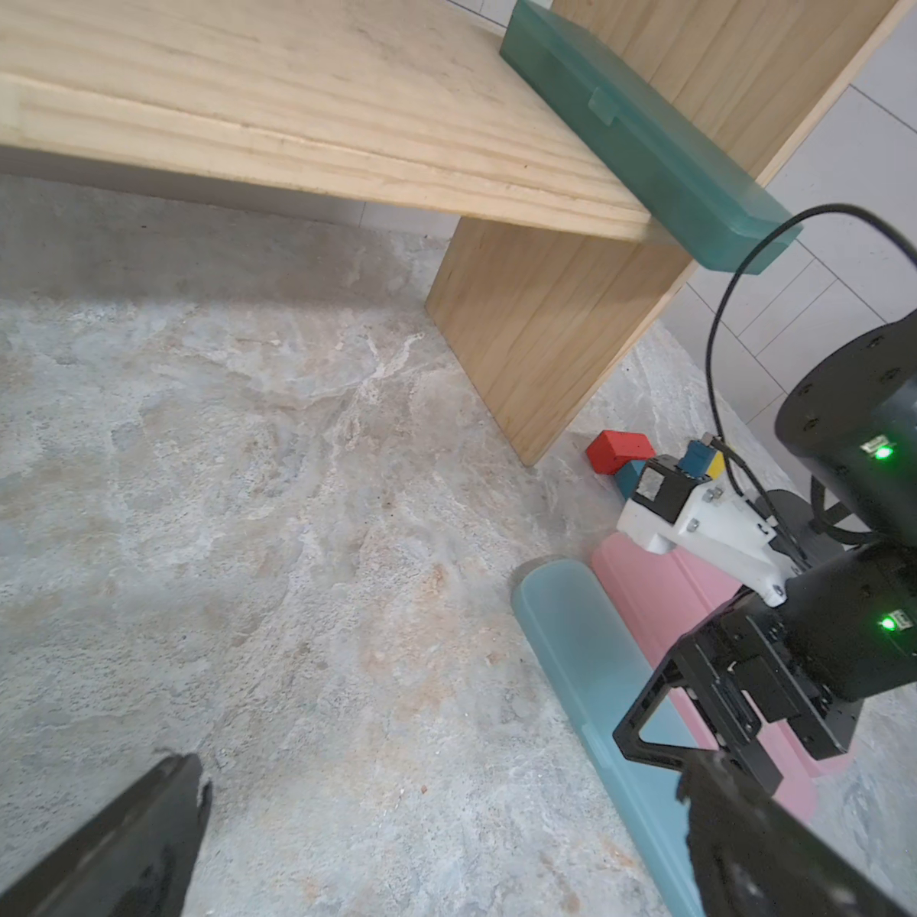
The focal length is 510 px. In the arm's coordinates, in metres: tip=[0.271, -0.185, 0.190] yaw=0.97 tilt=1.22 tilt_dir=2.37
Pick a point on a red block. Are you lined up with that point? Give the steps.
Red block: at (616, 447)
Spot straight below the gripper: (276, 880)
Gap right in the image: about 0.240 m
Gap up in the image: about 0.308 m
Image right, in the arm's axes = (cos(yaw), sin(yaw)) = (cos(0.97), sin(0.97)) = (0.565, 0.825)
Image up, in the arm's axes = (-sin(yaw), cos(yaw)) = (-0.825, 0.565)
Move = gap right * image right + gap up * image up = 0.240 * (0.565, 0.825) + 0.308 * (-0.825, 0.565) = (-0.119, 0.372) m
Goal = tip + move = (0.271, -0.185) + (-0.119, 0.372) = (0.152, 0.187) m
Distance to move = sqrt((-0.119)^2 + 0.372^2) = 0.391 m
Lined up (within 0.02 m)? 0.391 >= 0.02, so no
